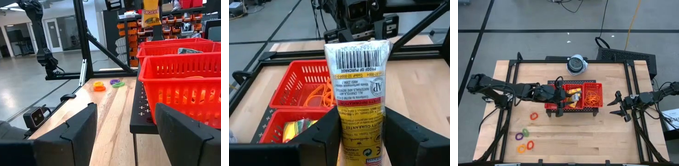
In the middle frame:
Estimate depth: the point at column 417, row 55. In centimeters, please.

I'd say 55.4 cm.

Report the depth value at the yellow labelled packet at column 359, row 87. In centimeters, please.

About 8.0 cm from the camera.

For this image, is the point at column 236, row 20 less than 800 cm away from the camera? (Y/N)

Y

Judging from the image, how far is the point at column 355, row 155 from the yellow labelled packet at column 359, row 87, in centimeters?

My estimate is 4.2 cm.

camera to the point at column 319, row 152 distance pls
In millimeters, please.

Around 52 mm.

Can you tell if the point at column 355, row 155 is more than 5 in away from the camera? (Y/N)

N

